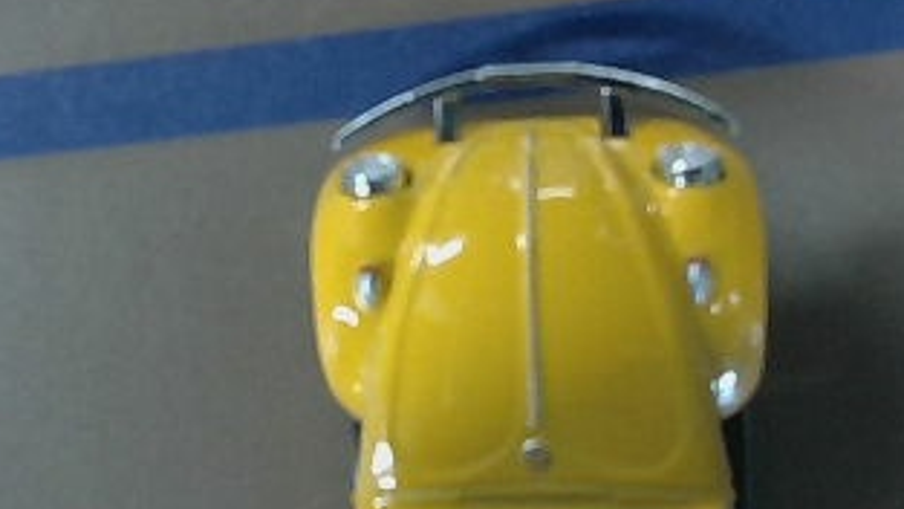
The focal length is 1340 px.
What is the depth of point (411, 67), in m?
0.159
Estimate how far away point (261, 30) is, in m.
0.160
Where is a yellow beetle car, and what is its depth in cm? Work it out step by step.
Position in the image: (538, 238)
Opposite edges: (356, 472), (729, 472)
Apparent span = 729 - 356 = 373 px
True span ≈ 3.6 cm
Depth = focal length × true span / apparent span = 1340 × 3.6 / 373 = 12.9 cm
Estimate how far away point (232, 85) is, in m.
0.161
